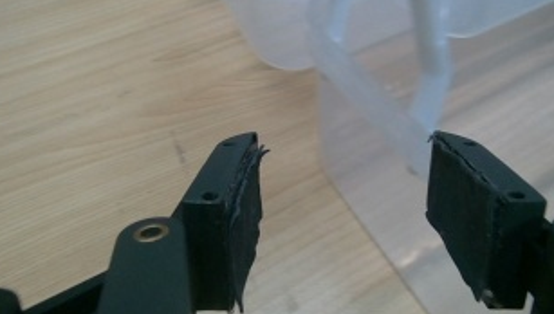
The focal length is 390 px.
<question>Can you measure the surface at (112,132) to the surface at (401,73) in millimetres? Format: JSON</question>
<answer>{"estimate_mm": 212}</answer>
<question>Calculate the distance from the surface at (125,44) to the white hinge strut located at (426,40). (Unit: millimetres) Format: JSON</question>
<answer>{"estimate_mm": 281}</answer>
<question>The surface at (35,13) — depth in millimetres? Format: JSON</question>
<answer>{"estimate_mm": 370}</answer>
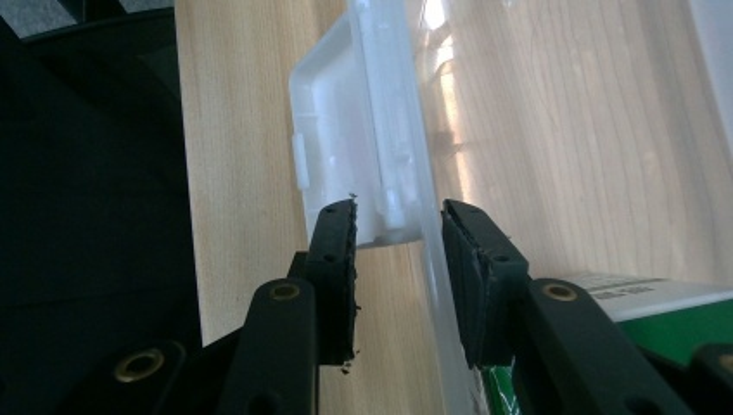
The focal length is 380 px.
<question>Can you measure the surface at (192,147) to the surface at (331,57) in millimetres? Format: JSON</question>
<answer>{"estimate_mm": 112}</answer>
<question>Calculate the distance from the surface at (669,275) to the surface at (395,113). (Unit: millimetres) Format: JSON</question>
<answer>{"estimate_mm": 179}</answer>
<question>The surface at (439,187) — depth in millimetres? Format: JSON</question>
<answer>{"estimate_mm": 183}</answer>
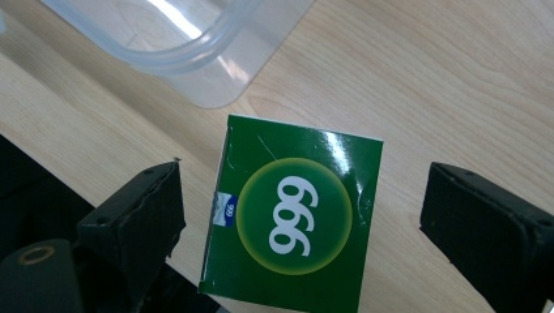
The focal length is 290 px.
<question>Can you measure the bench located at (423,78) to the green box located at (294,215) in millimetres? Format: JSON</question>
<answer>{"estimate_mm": 158}</answer>
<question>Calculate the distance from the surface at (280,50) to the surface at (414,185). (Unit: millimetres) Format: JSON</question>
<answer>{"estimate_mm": 144}</answer>
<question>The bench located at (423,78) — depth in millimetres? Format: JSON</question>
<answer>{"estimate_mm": 215}</answer>
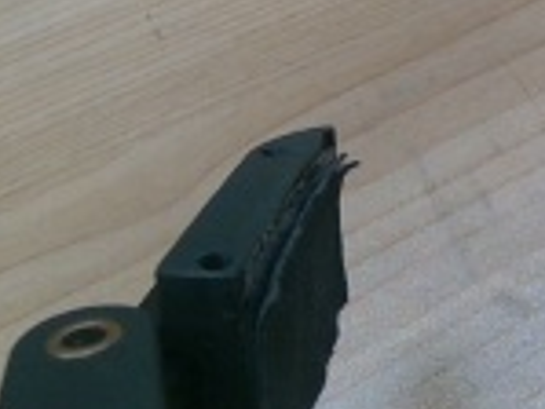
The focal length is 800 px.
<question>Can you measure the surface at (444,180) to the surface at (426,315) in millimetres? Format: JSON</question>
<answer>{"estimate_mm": 29}</answer>
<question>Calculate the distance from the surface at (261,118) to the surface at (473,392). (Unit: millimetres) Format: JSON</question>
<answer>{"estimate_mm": 76}</answer>
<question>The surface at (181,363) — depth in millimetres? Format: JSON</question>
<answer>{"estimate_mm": 75}</answer>
